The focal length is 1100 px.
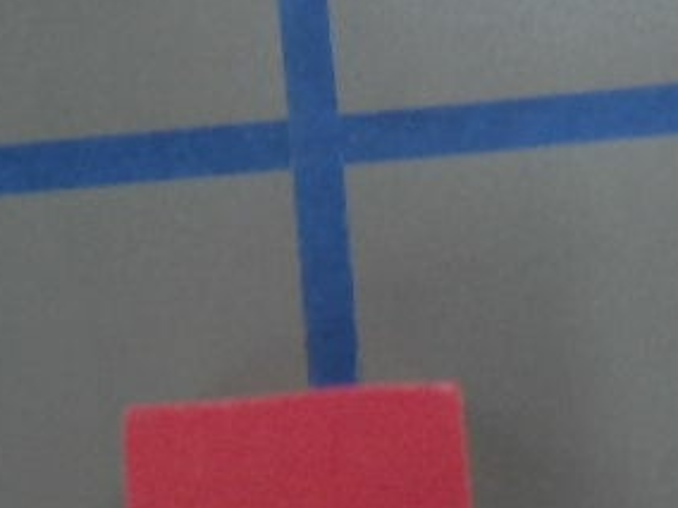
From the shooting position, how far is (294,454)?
16.0 centimetres

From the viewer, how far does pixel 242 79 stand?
21.8cm

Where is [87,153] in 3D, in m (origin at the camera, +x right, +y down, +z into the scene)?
(-0.050, -0.020, 0.216)

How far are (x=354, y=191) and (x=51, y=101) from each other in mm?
63

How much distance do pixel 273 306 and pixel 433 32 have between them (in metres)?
0.063

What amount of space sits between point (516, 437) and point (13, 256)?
4.07 inches

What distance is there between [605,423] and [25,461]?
0.363ft

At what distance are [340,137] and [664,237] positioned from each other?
65 mm

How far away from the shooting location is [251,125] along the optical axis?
0.217 meters

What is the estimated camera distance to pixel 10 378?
211mm

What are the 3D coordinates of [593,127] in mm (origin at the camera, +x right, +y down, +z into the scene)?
(49, -25, 216)

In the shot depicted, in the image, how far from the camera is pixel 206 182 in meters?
0.215

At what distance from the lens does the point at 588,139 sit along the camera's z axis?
0.709 ft

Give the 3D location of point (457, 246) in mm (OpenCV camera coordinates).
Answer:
(23, -1, 214)

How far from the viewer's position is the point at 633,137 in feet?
0.709

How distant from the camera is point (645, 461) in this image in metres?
0.208

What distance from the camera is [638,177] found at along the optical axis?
0.215 meters

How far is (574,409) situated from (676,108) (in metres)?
0.062
